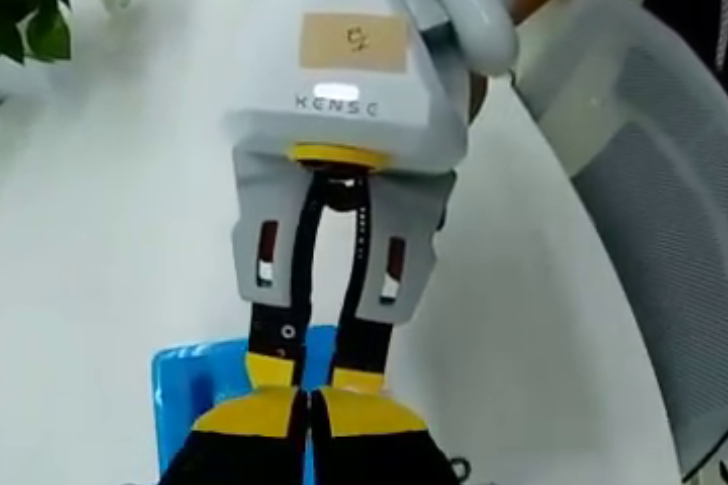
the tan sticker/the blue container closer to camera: tan sticker
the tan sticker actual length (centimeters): 2.5
